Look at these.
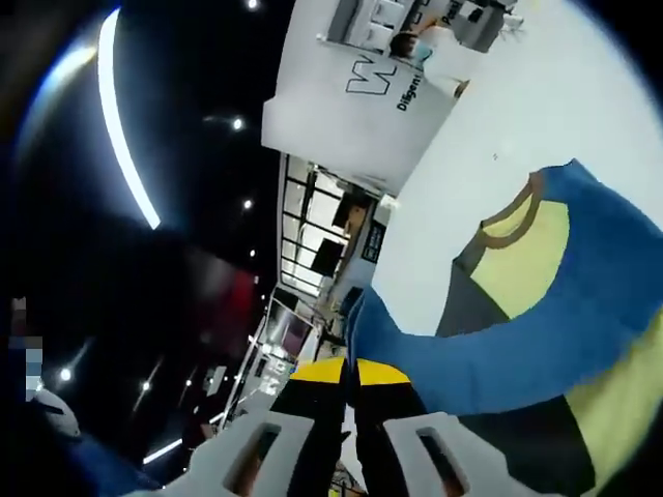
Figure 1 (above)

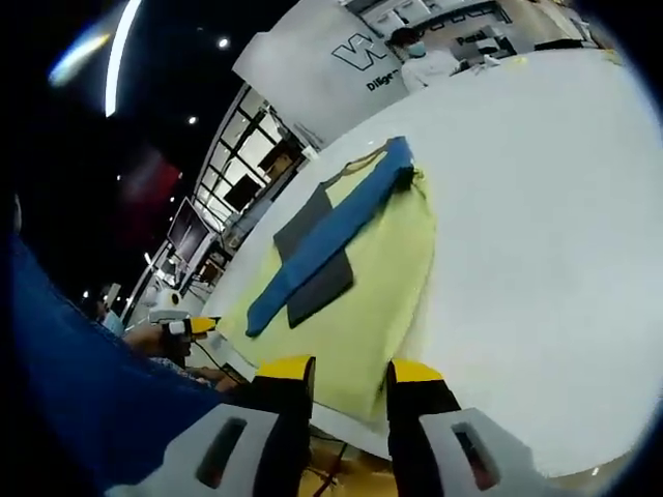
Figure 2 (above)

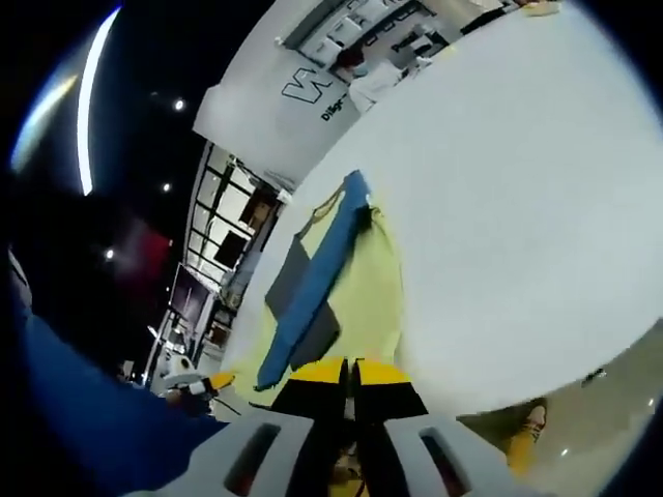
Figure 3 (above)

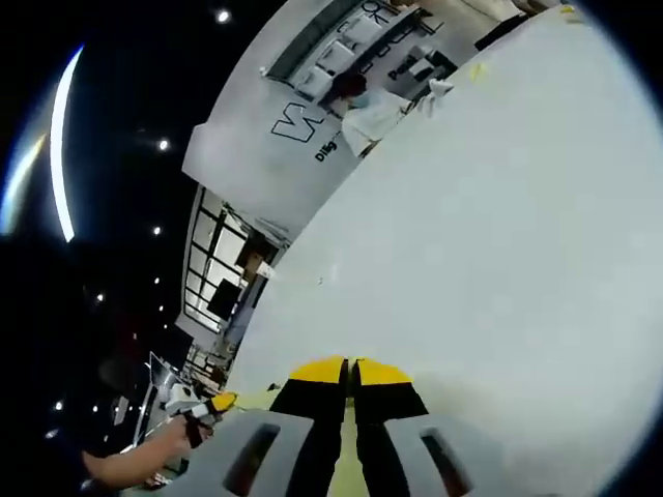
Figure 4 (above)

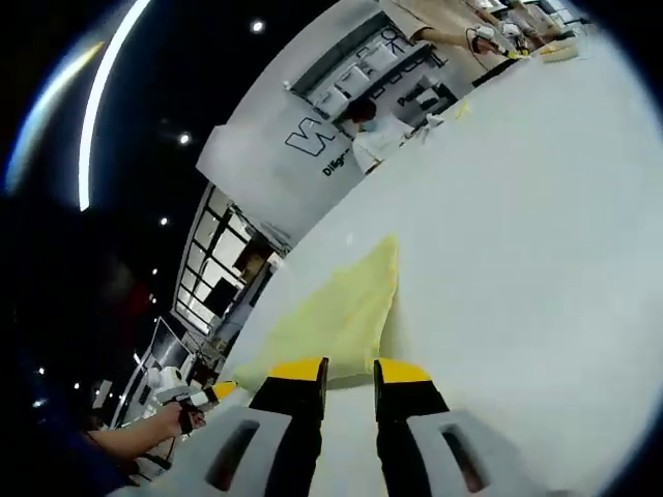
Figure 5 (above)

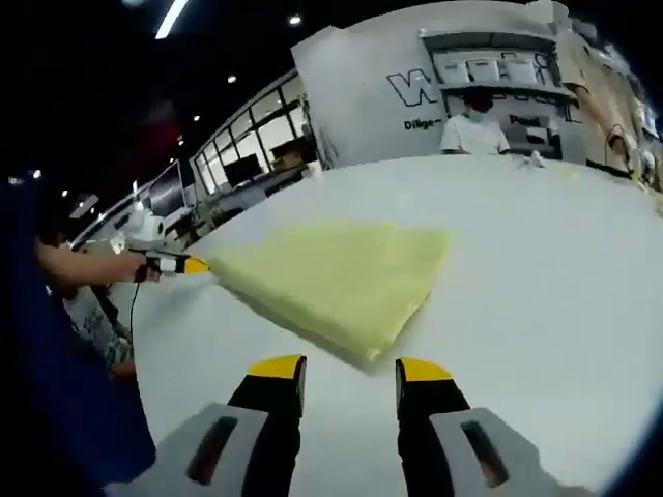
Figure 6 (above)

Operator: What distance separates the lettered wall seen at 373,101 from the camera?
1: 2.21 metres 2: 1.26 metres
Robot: 1
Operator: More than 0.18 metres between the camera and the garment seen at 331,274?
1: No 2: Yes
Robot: 2
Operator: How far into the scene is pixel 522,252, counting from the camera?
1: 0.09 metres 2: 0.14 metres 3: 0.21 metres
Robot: 3
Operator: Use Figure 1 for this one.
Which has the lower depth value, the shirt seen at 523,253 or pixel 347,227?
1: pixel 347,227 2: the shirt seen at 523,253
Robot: 2
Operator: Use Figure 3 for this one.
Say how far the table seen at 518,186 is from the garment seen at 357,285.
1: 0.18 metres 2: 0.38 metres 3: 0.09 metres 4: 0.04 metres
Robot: 1
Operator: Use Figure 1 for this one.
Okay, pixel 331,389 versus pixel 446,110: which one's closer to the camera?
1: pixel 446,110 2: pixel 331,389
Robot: 2
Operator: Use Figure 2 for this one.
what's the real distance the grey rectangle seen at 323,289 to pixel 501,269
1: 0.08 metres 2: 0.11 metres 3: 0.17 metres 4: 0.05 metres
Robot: 3
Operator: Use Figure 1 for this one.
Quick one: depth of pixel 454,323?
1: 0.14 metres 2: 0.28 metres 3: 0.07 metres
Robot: 2
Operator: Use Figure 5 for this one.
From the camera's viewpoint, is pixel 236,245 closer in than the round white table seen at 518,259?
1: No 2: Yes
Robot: 1
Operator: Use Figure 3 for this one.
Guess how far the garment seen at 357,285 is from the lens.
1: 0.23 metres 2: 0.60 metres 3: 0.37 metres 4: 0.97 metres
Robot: 1
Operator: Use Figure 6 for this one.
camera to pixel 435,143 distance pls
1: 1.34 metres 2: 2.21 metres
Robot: 2
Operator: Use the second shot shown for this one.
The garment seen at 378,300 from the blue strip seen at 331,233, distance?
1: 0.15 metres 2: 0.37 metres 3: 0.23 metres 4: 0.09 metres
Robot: 1
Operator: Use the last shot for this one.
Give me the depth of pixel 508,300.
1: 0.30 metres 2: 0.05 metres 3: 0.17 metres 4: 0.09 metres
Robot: 3
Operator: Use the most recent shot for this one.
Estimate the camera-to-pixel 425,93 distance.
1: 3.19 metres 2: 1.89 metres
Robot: 2
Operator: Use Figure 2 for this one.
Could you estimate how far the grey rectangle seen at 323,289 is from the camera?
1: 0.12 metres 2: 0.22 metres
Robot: 2
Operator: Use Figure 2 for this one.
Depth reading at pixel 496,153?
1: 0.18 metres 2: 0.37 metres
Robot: 1
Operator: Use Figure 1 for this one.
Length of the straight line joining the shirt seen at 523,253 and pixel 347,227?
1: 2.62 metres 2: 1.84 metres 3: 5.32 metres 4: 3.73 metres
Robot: 1
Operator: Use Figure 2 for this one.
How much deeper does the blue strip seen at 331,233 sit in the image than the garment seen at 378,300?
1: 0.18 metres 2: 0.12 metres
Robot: 2
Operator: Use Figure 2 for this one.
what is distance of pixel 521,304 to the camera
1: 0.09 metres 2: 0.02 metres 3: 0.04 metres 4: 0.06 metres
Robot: 1
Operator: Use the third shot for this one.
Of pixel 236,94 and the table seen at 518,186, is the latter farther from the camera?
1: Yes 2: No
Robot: 2
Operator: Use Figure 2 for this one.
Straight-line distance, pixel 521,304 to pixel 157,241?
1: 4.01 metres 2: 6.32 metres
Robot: 2
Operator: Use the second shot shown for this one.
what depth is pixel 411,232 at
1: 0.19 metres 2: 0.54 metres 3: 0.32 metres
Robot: 1
